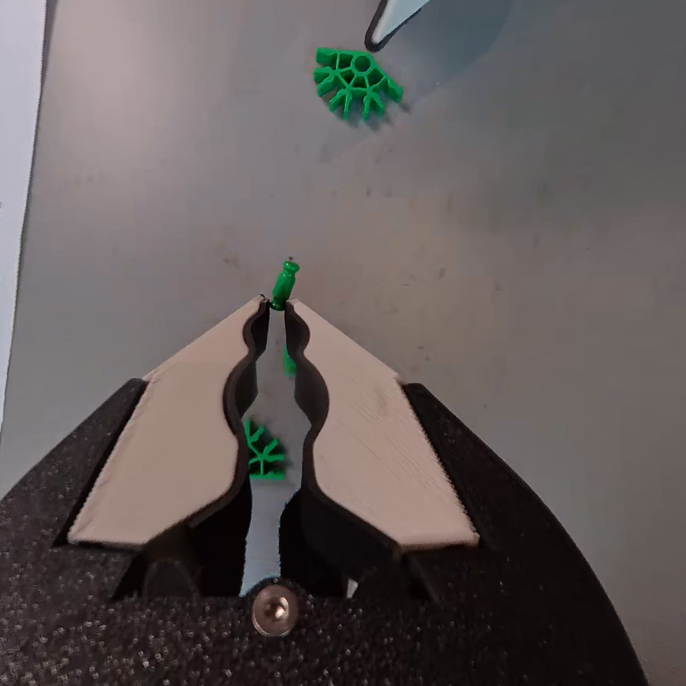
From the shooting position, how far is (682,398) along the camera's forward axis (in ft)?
0.618

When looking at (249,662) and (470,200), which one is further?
(470,200)

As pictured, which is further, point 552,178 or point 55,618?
point 552,178

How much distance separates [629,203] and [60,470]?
0.704ft

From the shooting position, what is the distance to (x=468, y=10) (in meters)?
0.177

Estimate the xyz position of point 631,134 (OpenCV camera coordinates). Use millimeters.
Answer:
(111, -82, 184)

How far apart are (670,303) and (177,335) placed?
20.0 cm

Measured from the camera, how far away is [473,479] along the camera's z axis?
7.8 centimetres

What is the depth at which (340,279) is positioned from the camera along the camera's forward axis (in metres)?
0.174

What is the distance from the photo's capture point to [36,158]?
160 mm

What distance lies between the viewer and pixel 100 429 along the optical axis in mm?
77

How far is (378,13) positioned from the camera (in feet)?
0.382

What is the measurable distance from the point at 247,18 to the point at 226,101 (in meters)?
0.034

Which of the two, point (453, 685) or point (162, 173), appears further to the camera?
point (162, 173)

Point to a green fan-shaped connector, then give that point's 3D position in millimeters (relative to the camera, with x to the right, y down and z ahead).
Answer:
(265, 452), at (-33, 45, 166)

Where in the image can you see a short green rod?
(285, 281)

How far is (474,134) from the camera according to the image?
17.8 cm

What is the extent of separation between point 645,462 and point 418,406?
5.65 inches

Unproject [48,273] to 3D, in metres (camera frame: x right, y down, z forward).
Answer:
(-0.127, -0.030, 0.161)
